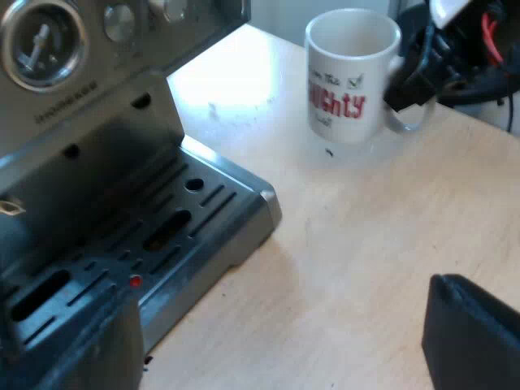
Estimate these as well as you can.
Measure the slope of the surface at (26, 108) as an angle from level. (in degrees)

89 deg

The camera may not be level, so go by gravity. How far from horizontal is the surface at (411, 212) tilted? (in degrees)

0 deg

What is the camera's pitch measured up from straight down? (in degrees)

41 deg

